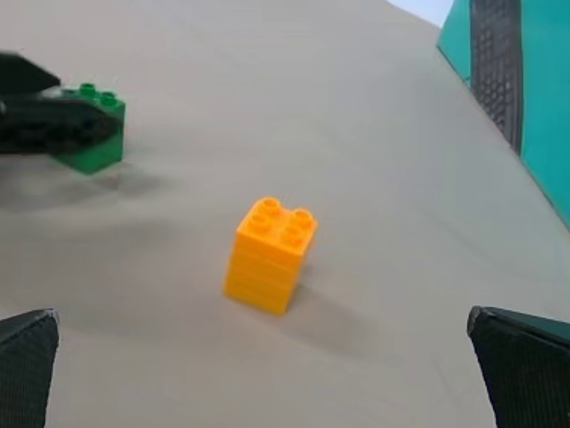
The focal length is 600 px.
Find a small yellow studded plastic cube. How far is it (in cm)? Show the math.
Location: (272, 238)
Endpoints: (249, 305), (284, 209)
Size in pixels = √((284 − 249)² + (305 − 209)²) = 102 px
True size ≈ 4.5 cm
Depth = focal length × true size / size in pixels = 600 × 4.5 / 102 = 26.5 cm
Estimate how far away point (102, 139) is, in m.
0.33
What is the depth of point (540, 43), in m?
0.43
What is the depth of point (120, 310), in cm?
25.0
